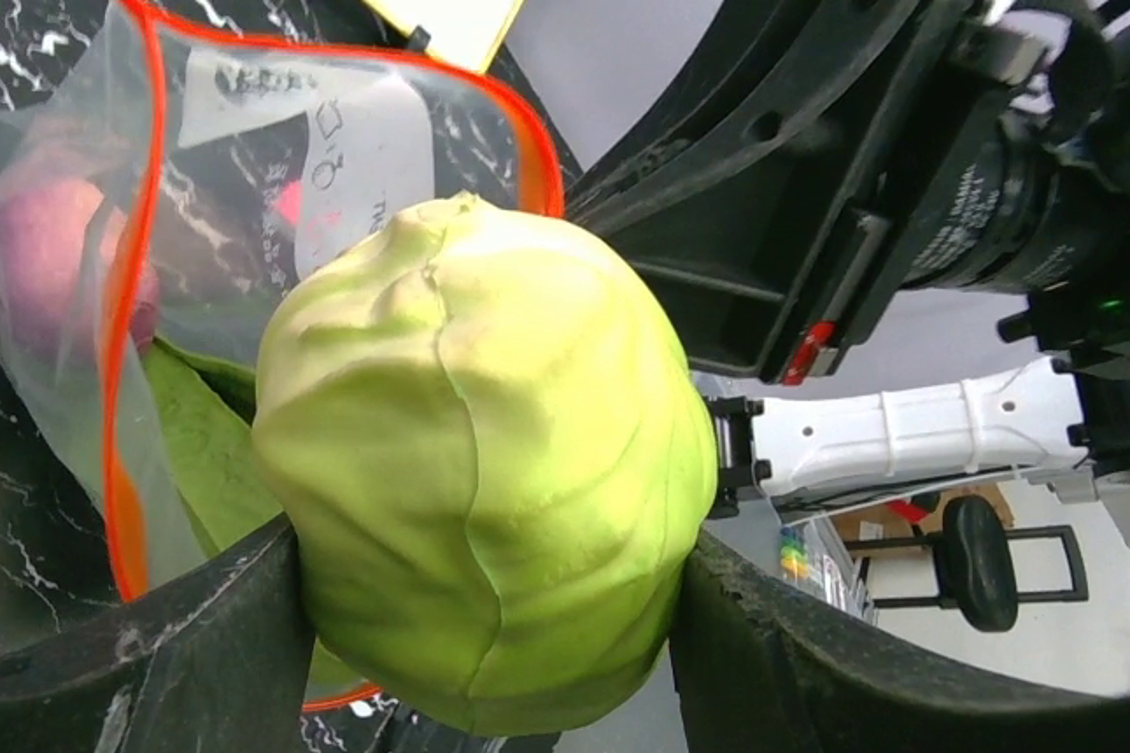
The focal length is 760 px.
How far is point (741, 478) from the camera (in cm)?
53.1
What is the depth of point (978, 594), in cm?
175.6
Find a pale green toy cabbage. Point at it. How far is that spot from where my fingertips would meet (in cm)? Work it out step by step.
Where the fingertips would meet: pixel (489, 523), depth ≈ 14.9 cm
Pale green toy cabbage: pixel (484, 433), depth ≈ 10.1 cm
Forward = object depth − fingertip depth = 10.1 − 14.9 = -4.8 cm
Right of the fingertips ≈ 0.0 cm
Down from the fingertips ≈ -1.8 cm
Straight-line distance = √(forward² + right² + down²) = √((-4.8)² + 0.0² + (-1.8)²) = 5.1 cm
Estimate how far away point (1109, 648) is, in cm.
217.8
